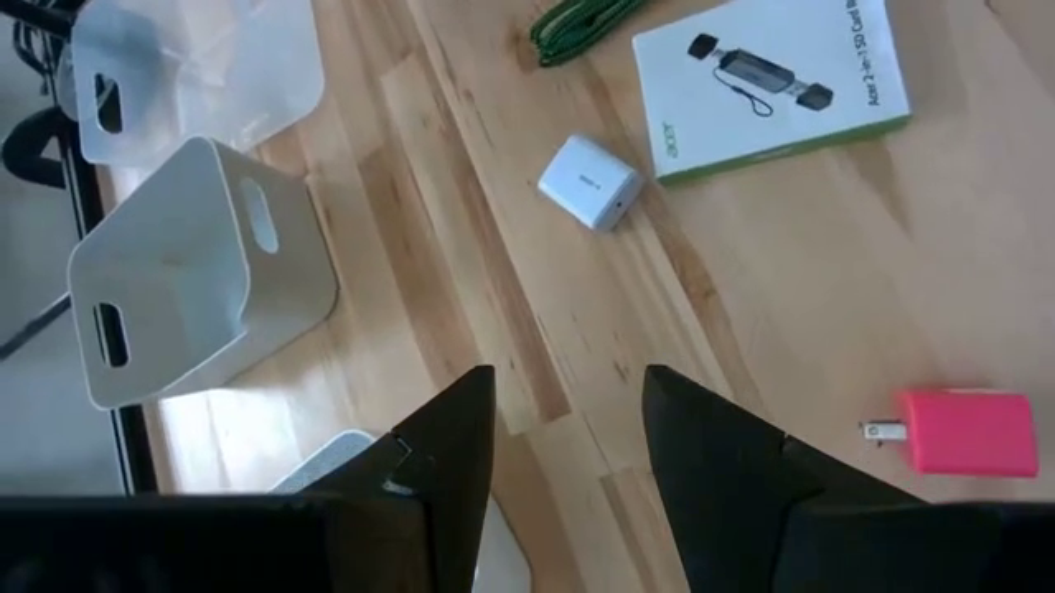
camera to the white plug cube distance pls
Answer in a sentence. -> The z-distance from the camera to the white plug cube is 0.289 metres.
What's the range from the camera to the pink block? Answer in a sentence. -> The distance between the lens and the pink block is 0.214 metres.
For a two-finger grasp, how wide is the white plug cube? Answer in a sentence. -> The estimated width of the white plug cube is 0.051 metres.
